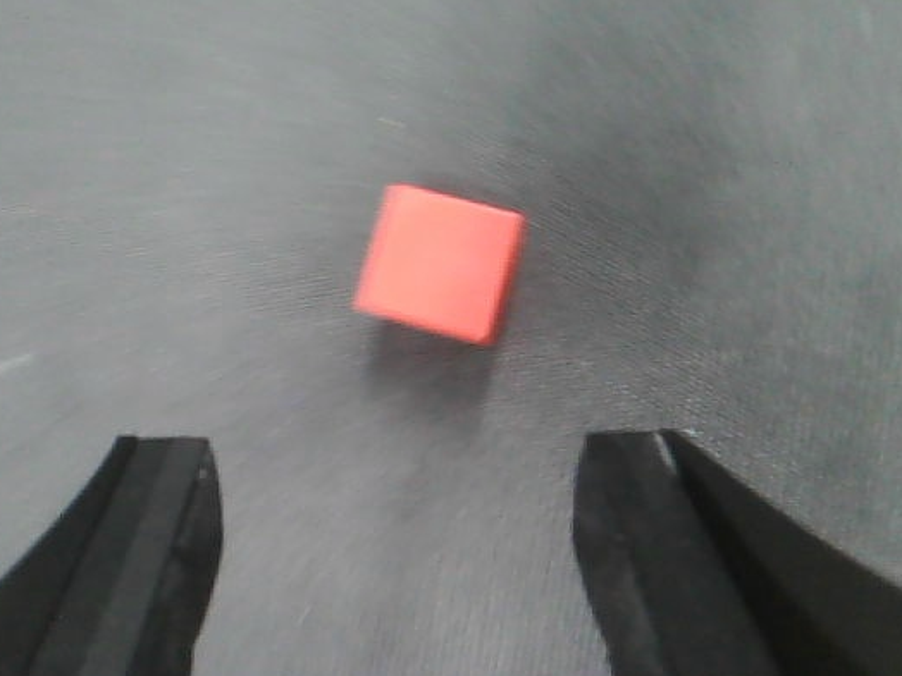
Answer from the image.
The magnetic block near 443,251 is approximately 0.036 m in width.
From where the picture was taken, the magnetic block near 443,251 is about 0.215 m away.
